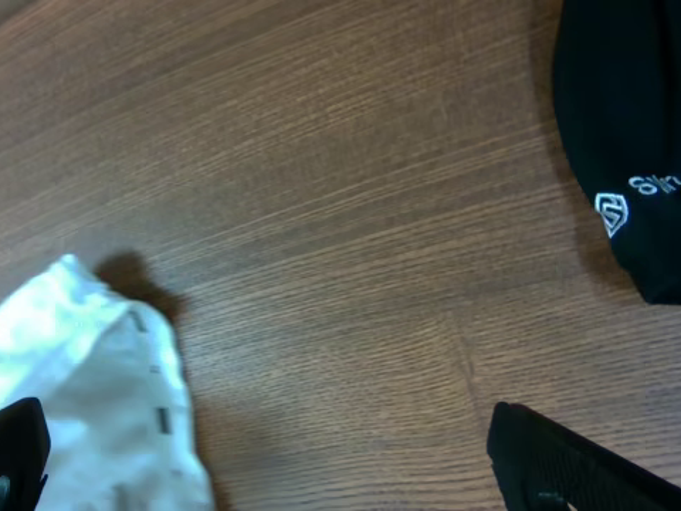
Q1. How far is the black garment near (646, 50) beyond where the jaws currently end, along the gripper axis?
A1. 12.8 centimetres.

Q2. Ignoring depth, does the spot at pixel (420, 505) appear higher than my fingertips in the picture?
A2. No.

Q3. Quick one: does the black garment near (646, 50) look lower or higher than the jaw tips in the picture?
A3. Higher.

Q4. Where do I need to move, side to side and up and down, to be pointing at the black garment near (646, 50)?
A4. 14.6 centimetres right / 6.9 centimetres up.

